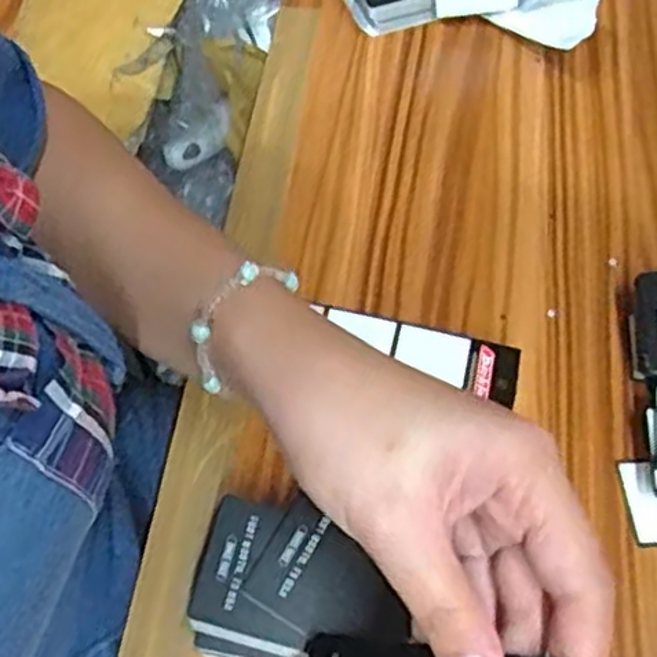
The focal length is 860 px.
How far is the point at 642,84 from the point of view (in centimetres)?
50.3

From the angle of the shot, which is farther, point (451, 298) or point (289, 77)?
point (289, 77)

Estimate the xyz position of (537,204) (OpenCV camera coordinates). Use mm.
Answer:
(108, -65, 453)

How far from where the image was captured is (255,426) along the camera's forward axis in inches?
15.44

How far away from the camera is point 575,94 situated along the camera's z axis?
494 millimetres

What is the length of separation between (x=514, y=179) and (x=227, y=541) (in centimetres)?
24.6

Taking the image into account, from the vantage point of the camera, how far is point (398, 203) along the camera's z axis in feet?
1.520

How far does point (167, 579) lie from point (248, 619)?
2.22 inches

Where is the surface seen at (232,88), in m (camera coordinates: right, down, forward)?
(-0.066, -0.162, 0.571)

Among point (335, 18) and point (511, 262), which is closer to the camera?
point (511, 262)

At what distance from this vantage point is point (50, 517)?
0.232 meters

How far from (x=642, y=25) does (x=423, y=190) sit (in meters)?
0.183

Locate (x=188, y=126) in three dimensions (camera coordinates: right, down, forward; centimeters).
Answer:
(-9.7, -13.9, 57.8)

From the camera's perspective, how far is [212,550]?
0.338 m

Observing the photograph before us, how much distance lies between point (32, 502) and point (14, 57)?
19.6 cm

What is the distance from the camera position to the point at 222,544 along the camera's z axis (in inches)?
13.33

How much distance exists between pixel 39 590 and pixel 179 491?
0.153 m

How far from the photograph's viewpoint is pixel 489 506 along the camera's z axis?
24.0 centimetres

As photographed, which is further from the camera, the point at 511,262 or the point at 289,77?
the point at 289,77

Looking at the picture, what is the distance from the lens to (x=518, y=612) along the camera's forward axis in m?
0.241

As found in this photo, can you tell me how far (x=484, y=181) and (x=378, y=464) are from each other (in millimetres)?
262
